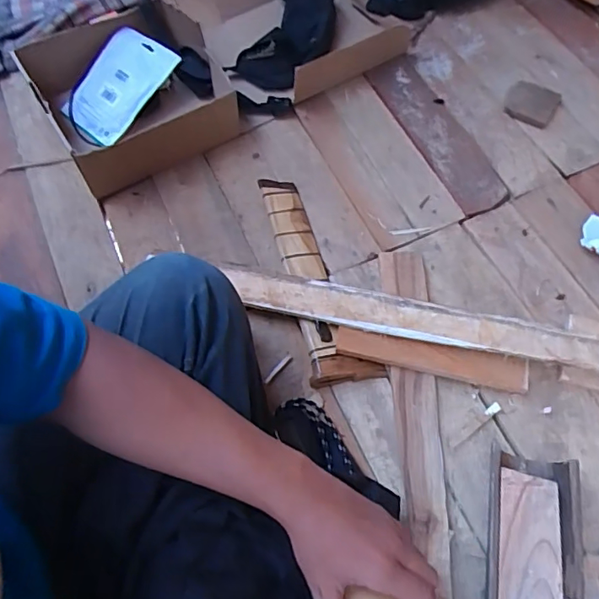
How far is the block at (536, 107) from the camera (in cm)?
87.2
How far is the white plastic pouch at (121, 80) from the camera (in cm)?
86.9
